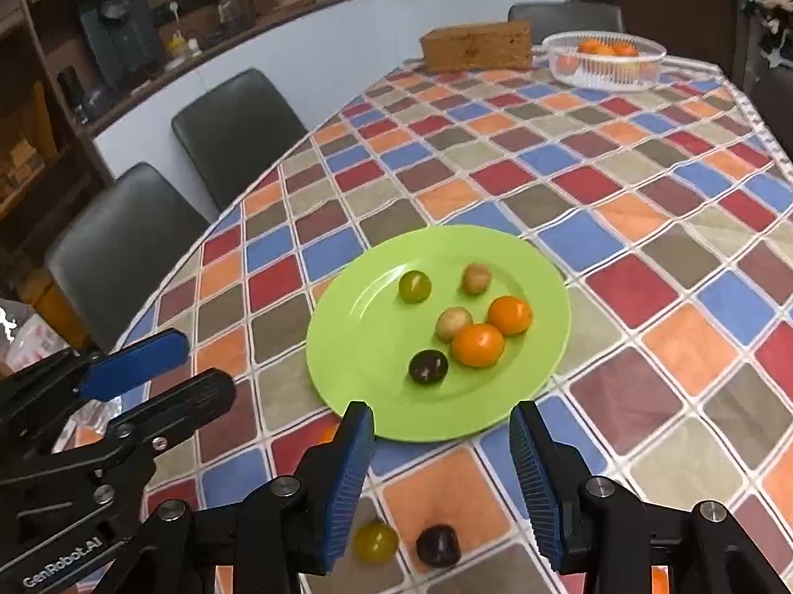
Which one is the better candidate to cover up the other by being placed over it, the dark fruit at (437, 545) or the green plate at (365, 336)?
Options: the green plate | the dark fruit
the green plate
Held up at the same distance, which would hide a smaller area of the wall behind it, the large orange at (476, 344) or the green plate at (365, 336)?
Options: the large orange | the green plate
the large orange
